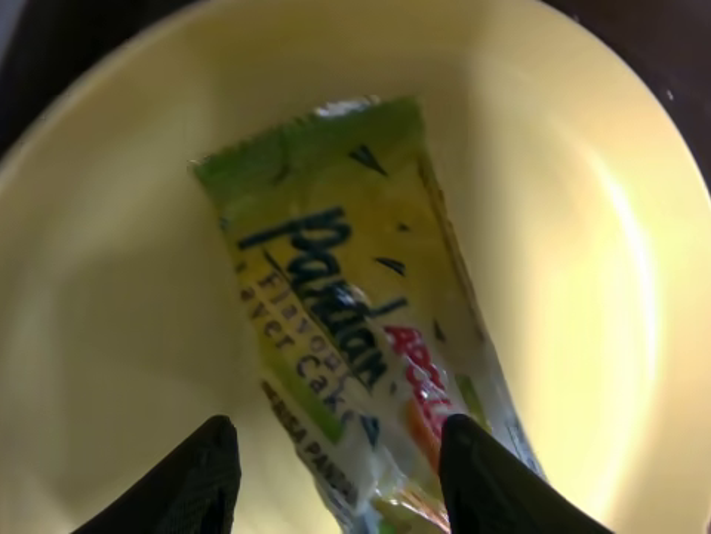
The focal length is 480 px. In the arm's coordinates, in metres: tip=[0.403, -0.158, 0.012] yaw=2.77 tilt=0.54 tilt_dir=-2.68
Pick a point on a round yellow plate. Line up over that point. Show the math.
Round yellow plate: pixel (62, 297)
Where the gripper would land: (327, 438)
Offset right in the image ~ -0.046 m
Offset up in the image ~ 0.028 m
Image right, in the arm's axes = (cos(yaw), sin(yaw)) = (cos(2.77), sin(2.77)) = (-0.932, 0.363)
Image up, in the arm's axes = (-sin(yaw), cos(yaw)) = (-0.363, -0.932)
Move = offset right * image right + offset up * image up = -0.046 * (-0.932, 0.363) + 0.028 * (-0.363, -0.932) = (0.033, -0.043) m
Target = tip + move = (0.403, -0.158) + (0.033, -0.043) = (0.436, -0.201) m
Distance to move = sqrt(0.033**2 + (-0.043)**2) = 0.054 m
Lined up before the move (within 0.02 m)? 0.054 >= 0.02, so no
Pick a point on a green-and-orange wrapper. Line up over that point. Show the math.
Green-and-orange wrapper: pixel (351, 282)
Where the gripper would land: (327, 438)
Offset right in the image ~ 0.005 m
Offset up in the image ~ 0.031 m
Image right, in the arm's axes = (cos(yaw), sin(yaw)) = (cos(2.77), sin(2.77)) = (-0.932, 0.363)
Image up, in the arm's axes = (-sin(yaw), cos(yaw)) = (-0.363, -0.932)
Move = offset right * image right + offset up * image up = 0.005 * (-0.932, 0.363) + 0.031 * (-0.363, -0.932) = (-0.016, -0.027) m
Target = tip + move = (0.403, -0.158) + (-0.016, -0.027) = (0.387, -0.185) m
Distance to move = sqrt((-0.016)**2 + (-0.027)**2) = 0.031 m
Lined up before the move (within 0.02 m)? 0.031 >= 0.02, so no
